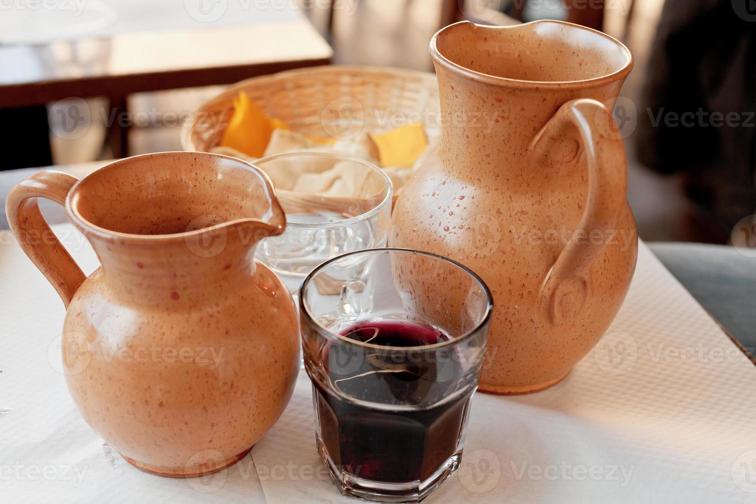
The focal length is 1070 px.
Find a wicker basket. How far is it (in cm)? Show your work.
Pixel: (326, 102)
Edges: (195, 115), (437, 93)
Size in pixels = sqrt((437 - 195)**2 + (115 - 93)**2) = 243 px
Real size ~ 21.2 cm
Distance = focal length * real size / size in pixels = 1070 * 21.2 / 243 = 93.3 cm
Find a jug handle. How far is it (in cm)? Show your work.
Pixel: (597, 204)
Edges: (569, 319), (597, 101)
Size in pixels = sqrt((597 - 569)**2 + (319 - 101)**2) = 220 px
Real size ~ 10.2 cm
Distance = focal length * real size / size in pixels = 1070 * 10.2 / 220 = 49.6 cm
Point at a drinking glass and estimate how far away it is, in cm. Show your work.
Pixel: (323, 210)
Edges: (266, 264), (373, 165)
Size in pixels = sqrt((373 - 266)**2 + (264 - 165)**2) = 146 px
Real size ~ 9.0 cm
Distance = focal length * real size / size in pixels = 1070 * 9.0 / 146 = 66.0 cm
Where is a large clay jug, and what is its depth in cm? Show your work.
Pixel: (527, 190)
Edges: (519, 27), (543, 387)
Size in pixels = sqrt((543 - 519)**2 + (387 - 27)**2) = 361 px
Real size ~ 18.4 cm
Distance = focal length * real size / size in pixels = 1070 * 18.4 / 361 = 54.5 cm
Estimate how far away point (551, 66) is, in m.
0.586
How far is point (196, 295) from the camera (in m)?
0.486
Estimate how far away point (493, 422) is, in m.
0.568
